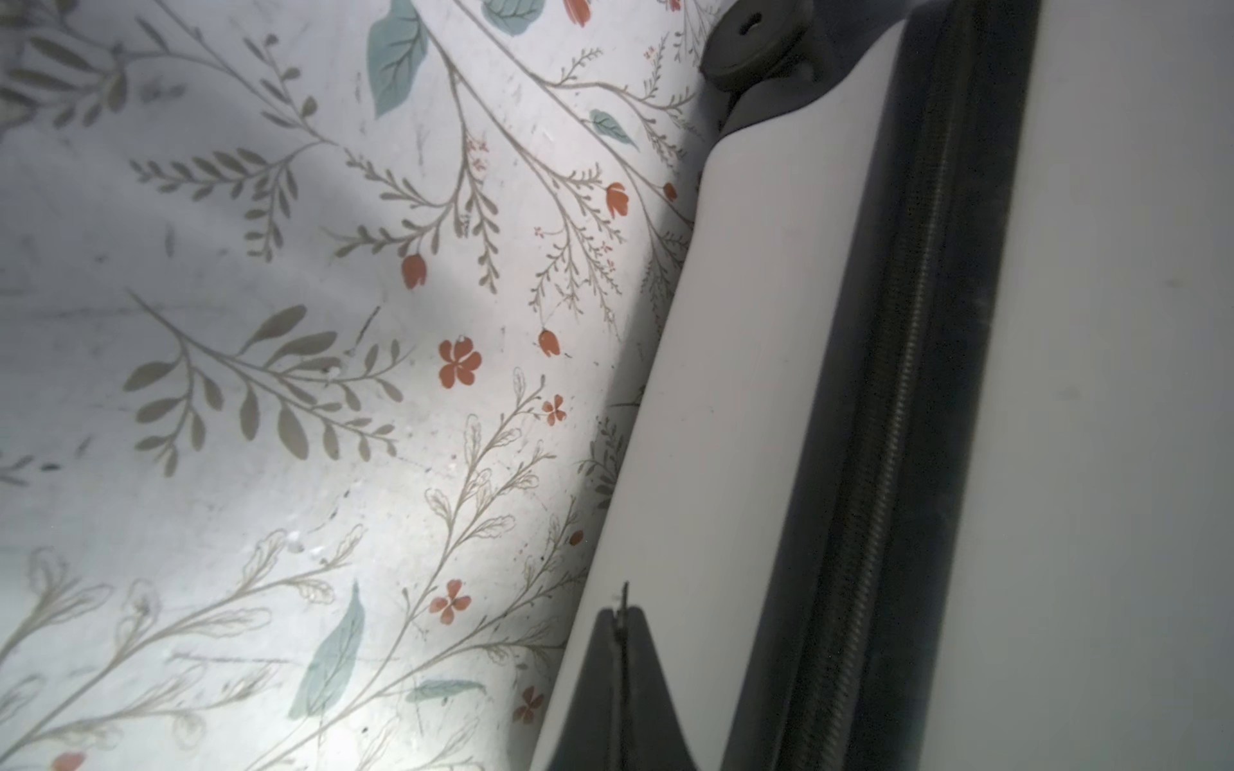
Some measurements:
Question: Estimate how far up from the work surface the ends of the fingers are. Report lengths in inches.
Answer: 3.3 inches

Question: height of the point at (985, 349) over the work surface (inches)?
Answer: 5.4 inches

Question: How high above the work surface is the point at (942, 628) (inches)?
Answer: 5.3 inches

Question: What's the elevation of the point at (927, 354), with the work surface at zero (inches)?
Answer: 5.0 inches

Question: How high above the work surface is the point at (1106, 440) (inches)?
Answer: 6.1 inches

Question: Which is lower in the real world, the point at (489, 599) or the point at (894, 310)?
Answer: the point at (489, 599)

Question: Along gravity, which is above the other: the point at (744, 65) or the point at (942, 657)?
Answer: the point at (942, 657)

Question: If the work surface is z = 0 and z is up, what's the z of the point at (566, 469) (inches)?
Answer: 0.0 inches

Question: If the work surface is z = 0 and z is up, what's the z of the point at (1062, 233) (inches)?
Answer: 5.8 inches

